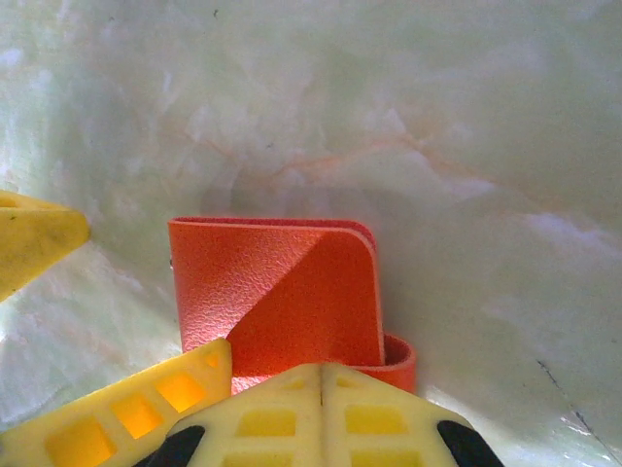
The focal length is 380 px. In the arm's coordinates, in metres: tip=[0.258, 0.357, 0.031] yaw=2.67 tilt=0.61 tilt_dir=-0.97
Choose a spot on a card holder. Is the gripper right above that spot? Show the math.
Card holder: pixel (277, 287)
Spot straight below the gripper: (354, 351)
Gap right in the picture ≈ -0.015 m
Gap up in the picture ≈ 0.021 m
Picture right, in the arm's axes = (cos(yaw), sin(yaw)) = (cos(2.67), sin(2.67)) = (-0.891, 0.454)
Picture up, in the arm's axes = (-sin(yaw), cos(yaw)) = (-0.454, -0.891)
Move = gap right * picture right + gap up * picture up = -0.015 * (-0.891, 0.454) + 0.021 * (-0.454, -0.891) = (0.004, -0.026) m
Goal = tip + move = (0.258, 0.357) + (0.004, -0.026) = (0.262, 0.331) m
Length of the move = sqrt(0.004^2 + (-0.026)^2) = 0.026 m
Lined up (within 0.02 m)? 0.026 >= 0.02, so no
